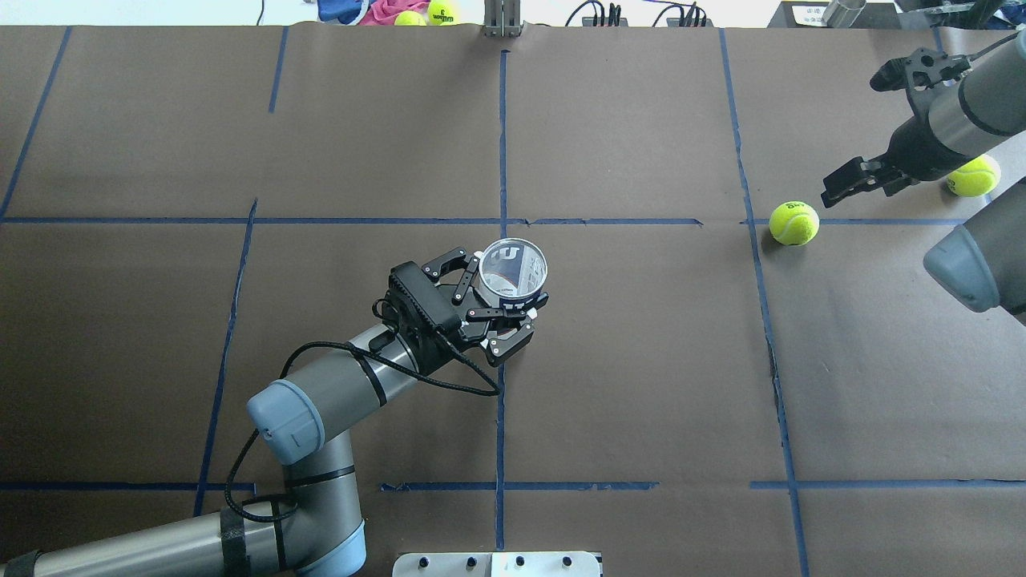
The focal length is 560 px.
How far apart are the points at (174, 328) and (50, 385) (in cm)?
17.7
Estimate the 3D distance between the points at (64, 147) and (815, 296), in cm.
123.8
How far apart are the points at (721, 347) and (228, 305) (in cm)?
74.0
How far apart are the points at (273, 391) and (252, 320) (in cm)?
35.8
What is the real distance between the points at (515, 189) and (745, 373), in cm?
45.2
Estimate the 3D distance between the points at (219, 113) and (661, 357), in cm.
84.7
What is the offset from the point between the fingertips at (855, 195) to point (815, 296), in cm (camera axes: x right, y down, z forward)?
0.2, 13.7, 10.4
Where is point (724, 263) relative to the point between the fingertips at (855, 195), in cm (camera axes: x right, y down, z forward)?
-12.9, 8.6, 12.6
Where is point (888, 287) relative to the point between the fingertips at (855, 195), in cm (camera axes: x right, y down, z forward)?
11.8, 12.3, 11.1
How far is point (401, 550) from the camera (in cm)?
72.6
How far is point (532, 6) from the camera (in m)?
1.20
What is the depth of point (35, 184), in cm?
90.3
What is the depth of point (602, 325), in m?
0.84
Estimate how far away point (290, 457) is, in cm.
51.5
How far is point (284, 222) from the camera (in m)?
0.89
